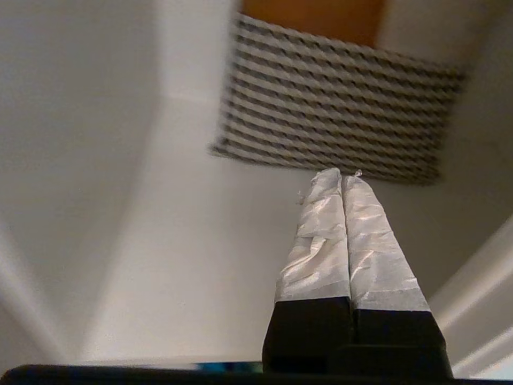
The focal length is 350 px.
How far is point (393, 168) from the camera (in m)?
0.713
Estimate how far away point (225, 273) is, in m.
0.473
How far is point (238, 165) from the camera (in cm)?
64.5
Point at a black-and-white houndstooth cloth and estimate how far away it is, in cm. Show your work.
Location: (334, 103)
Edge pixels: (228, 84), (444, 136)
Apparent span = sqrt((444 - 228)**2 + (136 - 84)**2) = 222 px
Actual span ~ 44.3 cm
Distance from the camera = focal length * actual span / apparent span = 350 * 44.3 / 222 = 69.8 cm
